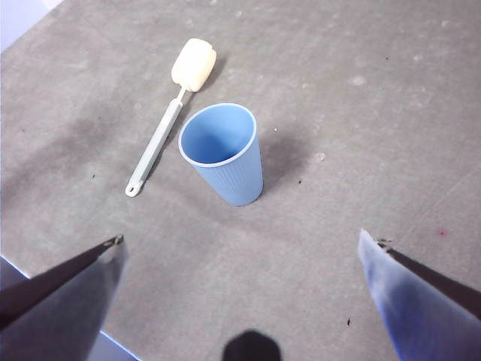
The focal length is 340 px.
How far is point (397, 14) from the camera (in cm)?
53.4
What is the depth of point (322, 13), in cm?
57.9
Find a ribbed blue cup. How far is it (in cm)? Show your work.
Location: (218, 139)
Opposite edges: (213, 105), (226, 200)
Size in the image = √((226 - 213)² + (200 - 105)²) = 96 px
True size ≈ 11.0 cm
Distance from the camera = focal length × true size / size in the image = 340 × 11.0 / 96 = 39.0 cm
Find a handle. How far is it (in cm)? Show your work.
Location: (167, 120)
Opposite edges: (128, 195), (178, 99)
Size in the image = √((178 - 128)² + (195 - 99)²) = 108 px
True size ≈ 16.5 cm
Distance from the camera = focal length × true size / size in the image = 340 × 16.5 / 108 = 51.9 cm
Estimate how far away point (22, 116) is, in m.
0.61
